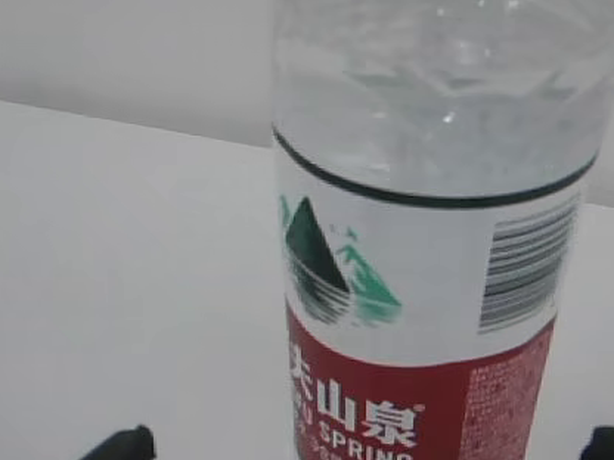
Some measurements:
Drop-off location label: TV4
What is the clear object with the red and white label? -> A plastic water bottle
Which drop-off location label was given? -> The drop-off location label is TV4.
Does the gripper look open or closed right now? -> The gripper looks open, with its dark tips far apart at the left and right edges.
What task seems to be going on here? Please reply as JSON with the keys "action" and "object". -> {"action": "reach for or grasp", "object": "water bottle"}
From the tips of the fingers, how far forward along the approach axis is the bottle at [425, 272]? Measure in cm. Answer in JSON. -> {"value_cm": 2.0}
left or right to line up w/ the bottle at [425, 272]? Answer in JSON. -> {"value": "right"}
